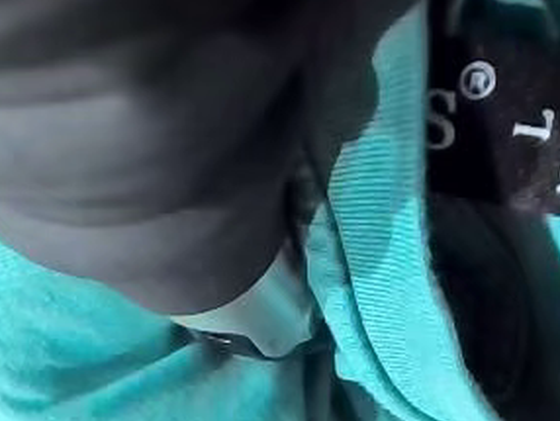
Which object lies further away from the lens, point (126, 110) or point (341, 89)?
point (341, 89)

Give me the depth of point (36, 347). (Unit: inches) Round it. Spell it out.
four inches

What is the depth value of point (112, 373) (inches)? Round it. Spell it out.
four inches

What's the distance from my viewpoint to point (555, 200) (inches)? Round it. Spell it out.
three inches

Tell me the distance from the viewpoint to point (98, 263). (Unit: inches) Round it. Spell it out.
three inches

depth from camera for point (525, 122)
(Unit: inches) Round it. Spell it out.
three inches

